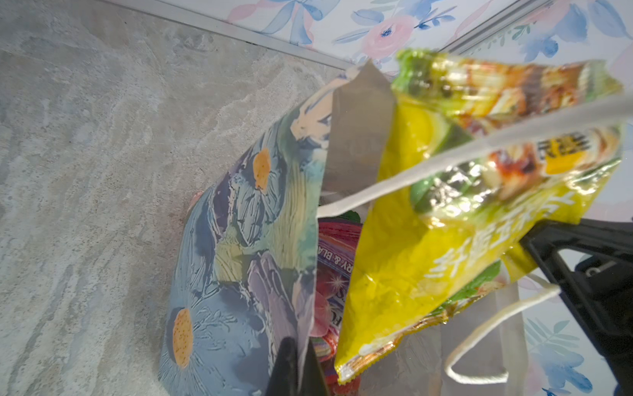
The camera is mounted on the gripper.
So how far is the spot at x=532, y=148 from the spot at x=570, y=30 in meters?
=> 0.804 meters.
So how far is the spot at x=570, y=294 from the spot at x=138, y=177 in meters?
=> 0.364 meters.
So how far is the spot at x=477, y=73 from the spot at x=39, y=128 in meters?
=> 0.337 meters.
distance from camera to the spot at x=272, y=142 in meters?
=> 0.100 meters.
